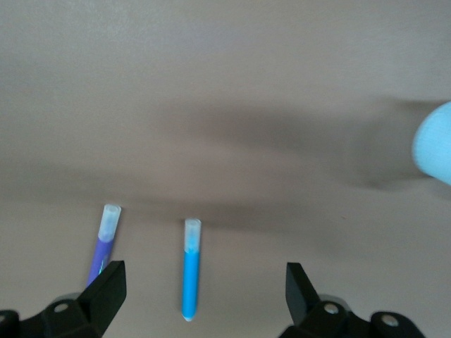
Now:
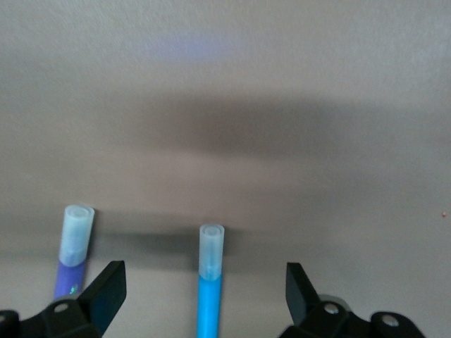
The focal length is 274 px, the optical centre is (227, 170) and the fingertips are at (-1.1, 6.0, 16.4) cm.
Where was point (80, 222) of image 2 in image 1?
[112, 215]
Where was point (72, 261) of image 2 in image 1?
[106, 238]
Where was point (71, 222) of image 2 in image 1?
[107, 214]
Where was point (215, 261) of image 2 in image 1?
[194, 242]
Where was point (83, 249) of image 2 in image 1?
[113, 232]
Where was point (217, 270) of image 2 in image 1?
[196, 247]
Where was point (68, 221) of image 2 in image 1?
[105, 213]
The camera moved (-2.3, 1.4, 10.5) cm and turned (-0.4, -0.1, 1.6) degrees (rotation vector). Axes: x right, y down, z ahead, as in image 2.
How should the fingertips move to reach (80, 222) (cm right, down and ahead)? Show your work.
Match in image 1: (112, 215)
Lens distortion: small
With the camera's turn undone = (112, 215) rotated by (0.4, 0.1, -1.6) degrees = (114, 216)
Shift in x = 114 - 80 = 34 px
Pixels from centre = 114 - 227 = -113 px
Depth = (focal length * move right - pixels from centre * move ahead) / shift = (274 * (-2.3) - (-113) * 10.5) / 34 = (-630.2 - (-1186.5)) / 34 = 556.3 / 34 = 16.4 cm
Right of the camera = (x - centre x) * depth / focal length = (80 - 227) * 16.4 / 274 = -8.8 cm
Down from the camera = (y - centre y) * depth / focal length = (222 - 170) * 16.4 / 274 = 3.1 cm
From the fingertips = (right, down, depth) - fingertips = (-8.8, 3.1, 16.4) - (-1.1, 6.0, 16.4) = (-7.7, -2.9, 0.0) cm
Between the fingers? no
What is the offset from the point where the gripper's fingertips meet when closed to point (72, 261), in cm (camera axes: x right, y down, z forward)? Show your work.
Match in image 1: (106, 238)
Lens distortion: small
With the camera's turn undone = (106, 238) rotated by (0.4, 0.1, -1.6) degrees = (109, 239)
Shift in x = 109 - 72 = 37 px
Pixels from centre = 109 - 227 = -118 px
Depth = (focal length * move right - pixels from centre * move ahead) / shift = (274 * (-2.3) - (-118) * 10.5) / 37 = (-630.2 - (-1239)) / 37 = 608.8 / 37 = 16.5 cm
Right of the camera = (x - centre x) * depth / focal length = (72 - 227) * 16.5 / 274 = -9.3 cm
Down from the camera = (y - centre y) * depth / focal length = (261 - 170) * 16.5 / 274 = 5.5 cm
From the fingertips = (right, down, depth) - fingertips = (-9.3, 5.5, 16.5) - (-1.1, 6.0, 16.4) = (-8.2, -0.5, 0.1) cm
Between the fingers? no
